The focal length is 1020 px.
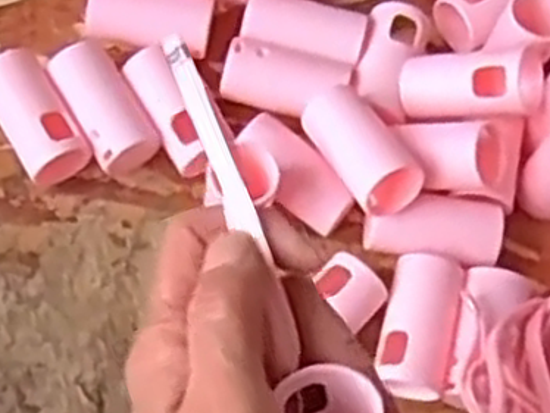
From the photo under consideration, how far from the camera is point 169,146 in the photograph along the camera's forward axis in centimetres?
48.3

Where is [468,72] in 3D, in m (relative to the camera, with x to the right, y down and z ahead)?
(0.090, -0.062, 0.475)

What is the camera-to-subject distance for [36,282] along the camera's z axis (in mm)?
475

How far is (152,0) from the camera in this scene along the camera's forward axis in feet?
1.682

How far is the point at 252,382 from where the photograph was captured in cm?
26.2

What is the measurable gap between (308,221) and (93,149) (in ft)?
0.354

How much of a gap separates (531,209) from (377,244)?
8.3 centimetres

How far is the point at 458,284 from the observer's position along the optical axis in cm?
47.1

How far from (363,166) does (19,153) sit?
0.162m

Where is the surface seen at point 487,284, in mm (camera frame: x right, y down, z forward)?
(96, 35, 462)

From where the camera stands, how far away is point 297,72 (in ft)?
1.639

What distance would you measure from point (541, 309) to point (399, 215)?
2.99 inches

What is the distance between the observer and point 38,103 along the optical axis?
0.477 m

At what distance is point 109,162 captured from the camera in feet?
1.560

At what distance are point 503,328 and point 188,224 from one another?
0.200m

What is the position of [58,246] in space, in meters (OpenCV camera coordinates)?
(-0.104, 0.019, 0.482)

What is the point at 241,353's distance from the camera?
0.264 metres

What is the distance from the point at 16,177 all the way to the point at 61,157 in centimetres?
3.0
